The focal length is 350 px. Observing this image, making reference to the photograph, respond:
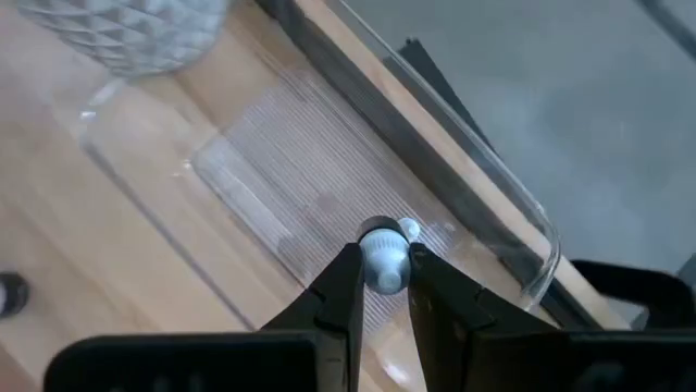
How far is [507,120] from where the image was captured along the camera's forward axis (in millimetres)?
1169

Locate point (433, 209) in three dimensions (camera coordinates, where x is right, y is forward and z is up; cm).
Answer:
(6.8, 28.9, -1.0)

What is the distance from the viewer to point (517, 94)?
118.0cm

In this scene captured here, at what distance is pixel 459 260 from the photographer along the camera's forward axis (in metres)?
0.29

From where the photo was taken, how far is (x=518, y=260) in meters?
0.28

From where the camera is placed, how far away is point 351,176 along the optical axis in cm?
28.8

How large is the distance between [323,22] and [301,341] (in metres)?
0.30

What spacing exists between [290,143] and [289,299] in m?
0.12

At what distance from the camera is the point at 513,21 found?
1207 millimetres

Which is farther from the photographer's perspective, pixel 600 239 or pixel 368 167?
pixel 600 239

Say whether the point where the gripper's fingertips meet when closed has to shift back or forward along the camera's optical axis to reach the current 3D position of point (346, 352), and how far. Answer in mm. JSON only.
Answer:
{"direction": "back", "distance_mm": 50}

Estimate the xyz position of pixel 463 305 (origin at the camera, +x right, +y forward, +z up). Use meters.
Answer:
(0.021, 0.066, -0.020)

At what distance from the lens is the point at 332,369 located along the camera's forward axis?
0.05m

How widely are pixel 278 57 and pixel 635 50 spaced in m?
1.46

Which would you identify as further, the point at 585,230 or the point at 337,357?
the point at 585,230

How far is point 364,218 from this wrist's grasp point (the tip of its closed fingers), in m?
0.18

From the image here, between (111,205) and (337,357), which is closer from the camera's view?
(337,357)

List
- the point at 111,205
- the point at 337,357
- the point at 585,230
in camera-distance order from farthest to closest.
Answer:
the point at 585,230
the point at 111,205
the point at 337,357

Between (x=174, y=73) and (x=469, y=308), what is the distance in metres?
0.30

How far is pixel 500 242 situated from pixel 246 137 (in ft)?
0.73

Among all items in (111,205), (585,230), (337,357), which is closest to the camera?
(337,357)

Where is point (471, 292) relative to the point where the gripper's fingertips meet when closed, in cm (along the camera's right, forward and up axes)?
(1.4, -3.7, -0.1)

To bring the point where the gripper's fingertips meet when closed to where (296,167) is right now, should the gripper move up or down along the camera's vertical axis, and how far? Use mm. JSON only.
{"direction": "up", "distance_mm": 43}

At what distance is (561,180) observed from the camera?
1160 millimetres

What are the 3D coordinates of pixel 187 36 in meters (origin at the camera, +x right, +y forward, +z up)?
(-0.120, 0.258, 0.119)

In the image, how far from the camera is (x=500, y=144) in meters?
1.16

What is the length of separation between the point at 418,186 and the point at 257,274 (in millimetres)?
147
